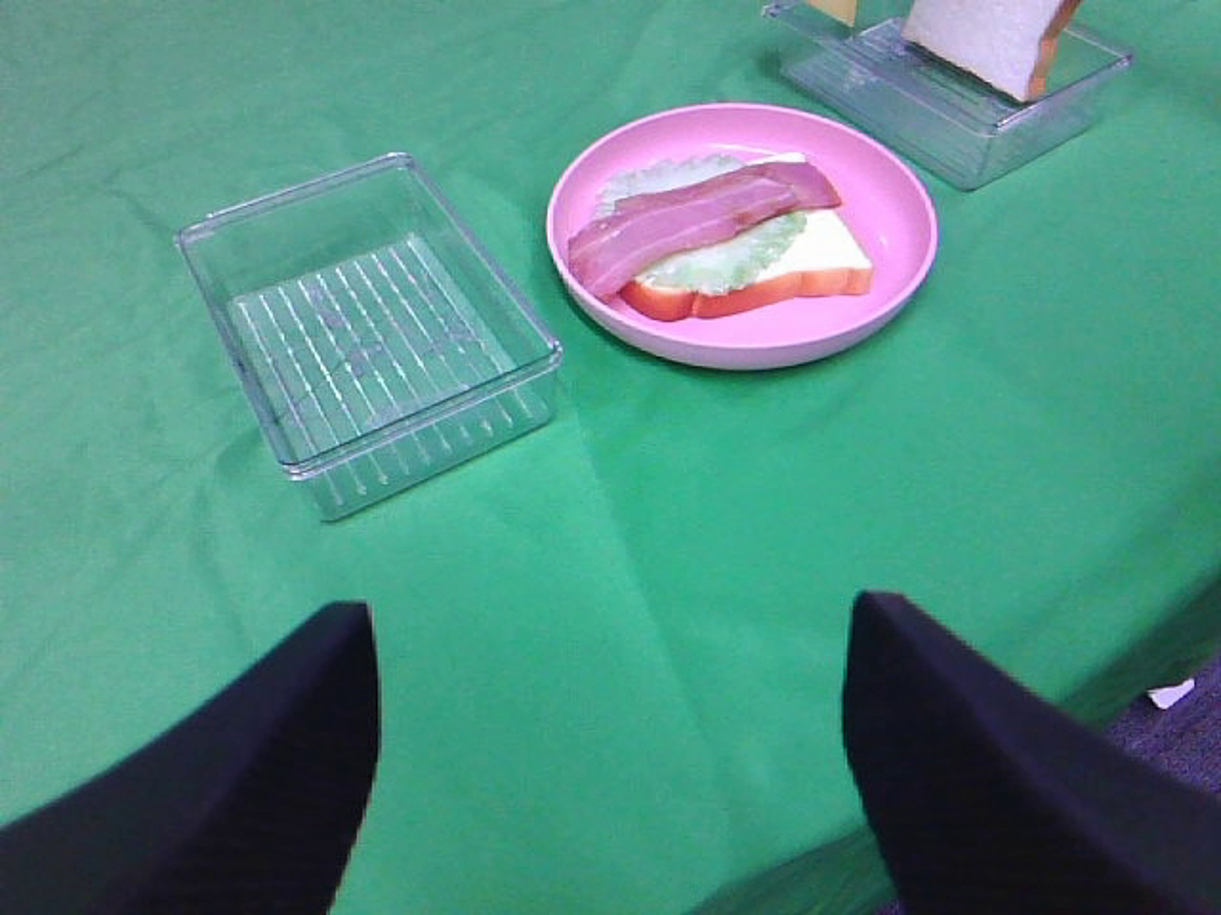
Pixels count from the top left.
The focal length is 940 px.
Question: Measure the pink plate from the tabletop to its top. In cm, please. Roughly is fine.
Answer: 3 centimeters

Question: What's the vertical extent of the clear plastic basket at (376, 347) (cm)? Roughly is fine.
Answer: 5 centimeters

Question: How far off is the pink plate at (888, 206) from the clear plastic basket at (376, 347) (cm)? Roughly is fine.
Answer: 30 centimeters

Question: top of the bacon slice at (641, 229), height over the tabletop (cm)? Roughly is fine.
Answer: 3 centimeters

